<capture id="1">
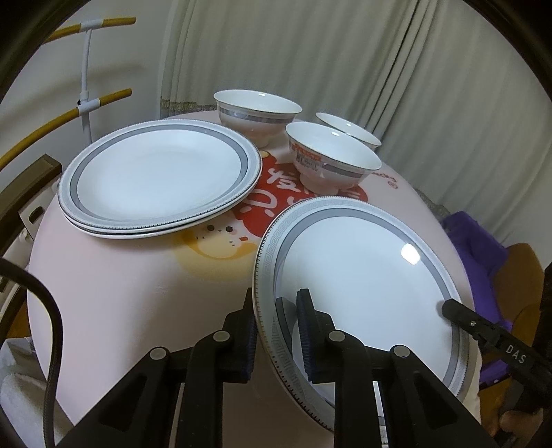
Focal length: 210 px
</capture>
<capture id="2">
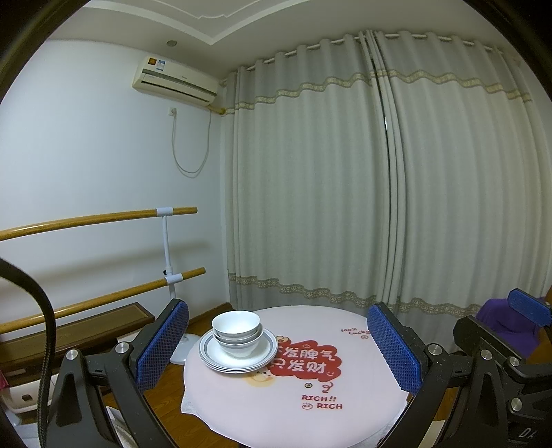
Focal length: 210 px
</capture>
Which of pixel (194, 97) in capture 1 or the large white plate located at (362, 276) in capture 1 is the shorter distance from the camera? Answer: the large white plate located at (362, 276) in capture 1
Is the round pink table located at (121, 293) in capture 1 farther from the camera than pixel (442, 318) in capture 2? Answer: no
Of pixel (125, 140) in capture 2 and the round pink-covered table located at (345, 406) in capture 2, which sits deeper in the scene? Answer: pixel (125, 140) in capture 2
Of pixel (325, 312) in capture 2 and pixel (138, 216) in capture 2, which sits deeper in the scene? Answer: pixel (138, 216) in capture 2
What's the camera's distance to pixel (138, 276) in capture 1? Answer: 15.8 cm
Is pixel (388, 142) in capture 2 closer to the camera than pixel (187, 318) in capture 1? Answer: no
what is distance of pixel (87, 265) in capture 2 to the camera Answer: 107.8 cm
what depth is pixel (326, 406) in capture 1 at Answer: 7.1 cm
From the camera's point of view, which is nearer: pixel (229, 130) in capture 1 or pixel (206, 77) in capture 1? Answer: pixel (229, 130) in capture 1
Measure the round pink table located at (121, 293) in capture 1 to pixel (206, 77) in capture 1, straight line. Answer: 150.1 cm
